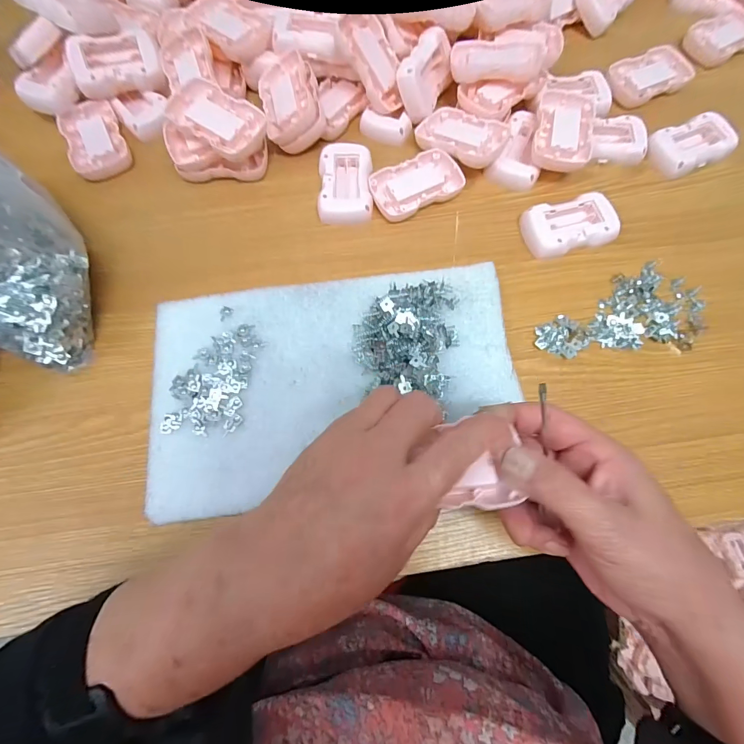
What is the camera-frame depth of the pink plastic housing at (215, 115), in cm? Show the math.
Edge pixels: (174, 94), (261, 148)
Actual span parallel to the image plane ≈ 9.6 cm
Span in the image = sqrt((261 - 174)^2 + (148 - 94)^2) = 102 px
Focal length ≈ 370 px
Distance = focal length * actual span / span in the image = 370 * 9.6 / 102 = 34.8 cm
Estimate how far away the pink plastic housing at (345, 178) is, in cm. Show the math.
Edge pixels: (345, 143), (345, 224)
Actual span parallel to the image plane ≈ 7.9 cm
Span in the image = 224 - 143 = 81 px
Distance = focal length * actual span / span in the image = 370 * 7.9 / 81 = 36.1 cm
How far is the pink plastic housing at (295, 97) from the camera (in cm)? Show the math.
Edge pixels: (281, 57), (301, 152)
Actual span parallel to the image plane ≈ 9.8 cm
Span in the image = sqrt((301 - 281)^2 + (152 - 57)^2) = 97 px
Distance = focal length * actual span / span in the image = 370 * 9.8 / 97 = 37.4 cm
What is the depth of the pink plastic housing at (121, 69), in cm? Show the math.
Edge pixels: (68, 64), (161, 64)
Actual span parallel to the image plane ≈ 9.4 cm
Span in the image = 161 - 68 = 93 px
Distance = focal length * actual span / span in the image = 370 * 9.4 / 93 = 37.4 cm
